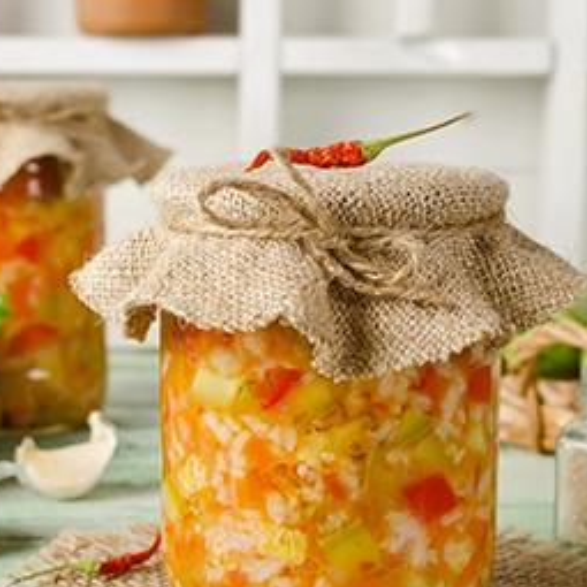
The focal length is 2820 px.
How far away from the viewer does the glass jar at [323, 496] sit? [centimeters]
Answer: approx. 72.1 cm
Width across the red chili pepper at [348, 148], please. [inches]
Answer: approx. 0.3 in
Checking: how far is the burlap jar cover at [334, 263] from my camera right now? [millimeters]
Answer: approx. 705 mm
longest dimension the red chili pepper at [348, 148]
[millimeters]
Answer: approx. 60 mm
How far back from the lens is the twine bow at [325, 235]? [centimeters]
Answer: approx. 70.4 cm
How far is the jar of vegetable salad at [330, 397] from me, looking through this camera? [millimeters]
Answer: approx. 716 mm
